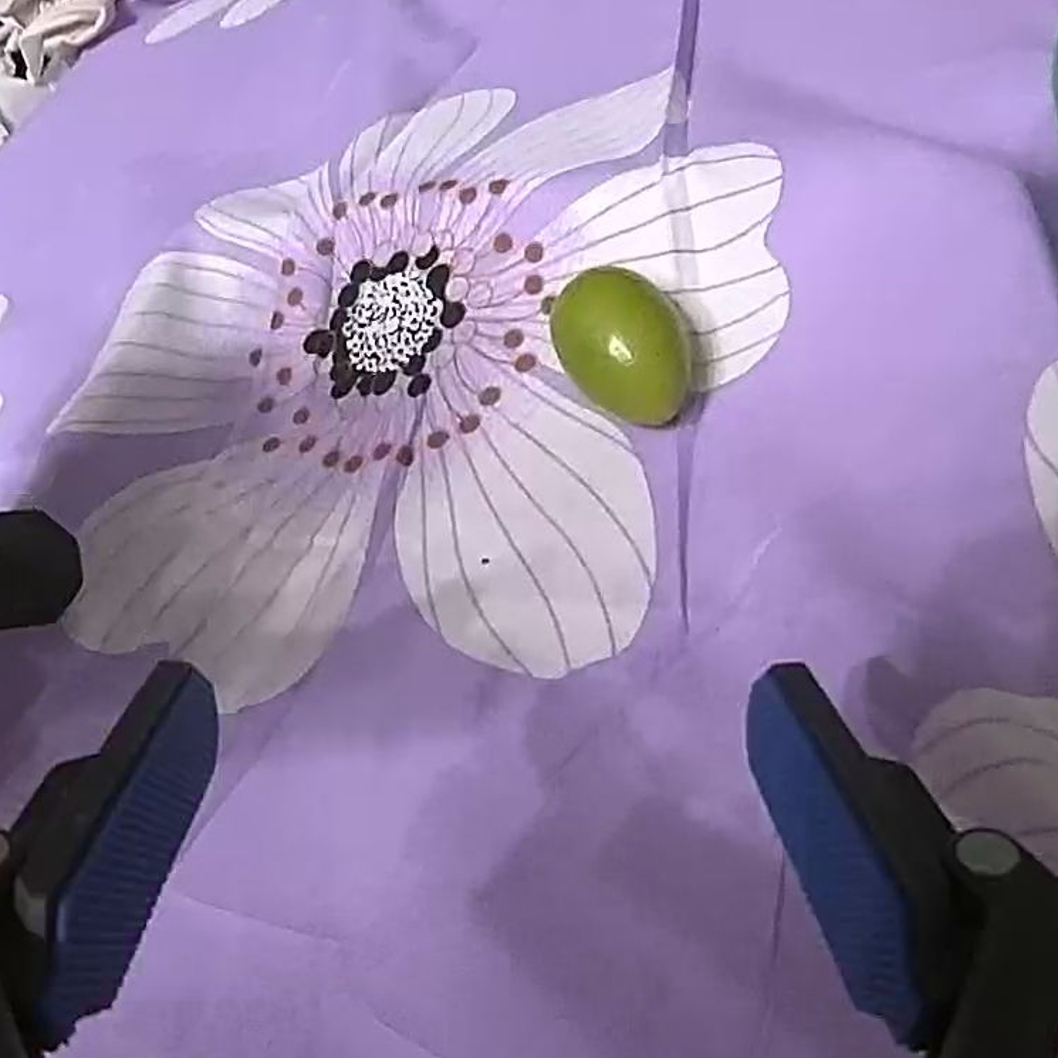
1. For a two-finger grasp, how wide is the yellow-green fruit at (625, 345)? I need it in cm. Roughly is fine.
4
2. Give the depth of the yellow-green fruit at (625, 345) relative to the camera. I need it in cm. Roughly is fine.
21
